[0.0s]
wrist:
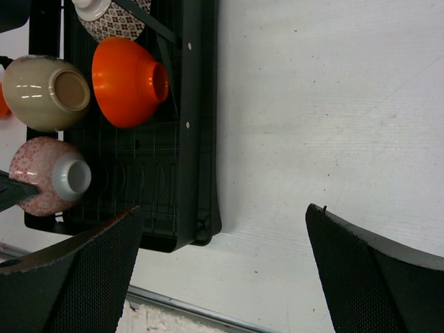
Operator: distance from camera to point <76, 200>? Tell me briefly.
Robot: The distance between the lens and point <76, 200> is 39.8 cm.
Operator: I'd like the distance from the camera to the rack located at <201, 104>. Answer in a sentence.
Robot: Seen from the camera, the rack located at <201, 104> lies at a depth of 34.5 cm.
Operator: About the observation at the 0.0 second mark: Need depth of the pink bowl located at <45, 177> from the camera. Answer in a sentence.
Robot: The pink bowl located at <45, 177> is at a depth of 34.8 cm.
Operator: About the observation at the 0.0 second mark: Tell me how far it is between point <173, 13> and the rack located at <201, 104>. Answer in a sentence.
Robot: The vector from point <173, 13> to the rack located at <201, 104> has a length of 14.7 cm.
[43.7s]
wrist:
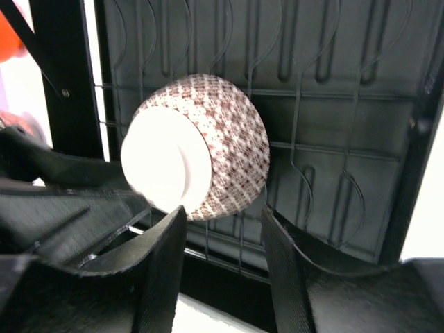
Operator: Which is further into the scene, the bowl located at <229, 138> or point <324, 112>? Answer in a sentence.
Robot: Between the bowl located at <229, 138> and point <324, 112>, the more distant from the lens is point <324, 112>.
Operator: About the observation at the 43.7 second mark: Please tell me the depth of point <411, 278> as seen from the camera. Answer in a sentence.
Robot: The estimated depth of point <411, 278> from the camera is 3.7 cm.
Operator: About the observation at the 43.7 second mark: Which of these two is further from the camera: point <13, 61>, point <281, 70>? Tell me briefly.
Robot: For point <13, 61> versus point <281, 70>, the deeper object is point <13, 61>.
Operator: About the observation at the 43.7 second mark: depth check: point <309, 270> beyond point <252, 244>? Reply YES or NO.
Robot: NO
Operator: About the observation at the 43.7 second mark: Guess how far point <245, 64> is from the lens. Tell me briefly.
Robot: The photo places point <245, 64> at a depth of 22.2 cm.
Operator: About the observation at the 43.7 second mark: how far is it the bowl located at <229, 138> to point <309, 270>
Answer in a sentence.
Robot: The real-world distance between the bowl located at <229, 138> and point <309, 270> is approximately 10.8 cm.
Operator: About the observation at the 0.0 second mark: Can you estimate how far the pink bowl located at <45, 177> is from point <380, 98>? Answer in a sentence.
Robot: Between point <380, 98> and the pink bowl located at <45, 177>, the distance is 42.3 cm.
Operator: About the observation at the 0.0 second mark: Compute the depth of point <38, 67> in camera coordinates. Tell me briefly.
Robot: Point <38, 67> appears at a camera distance of 35.1 cm.
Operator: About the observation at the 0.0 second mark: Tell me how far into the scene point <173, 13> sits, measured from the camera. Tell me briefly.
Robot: The depth at point <173, 13> is 37.9 cm.
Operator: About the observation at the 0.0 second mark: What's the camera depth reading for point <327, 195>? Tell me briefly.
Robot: The photo places point <327, 195> at a depth of 33.9 cm.
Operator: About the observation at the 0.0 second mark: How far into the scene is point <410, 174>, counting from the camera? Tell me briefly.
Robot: The range from the camera to point <410, 174> is 30.3 cm.
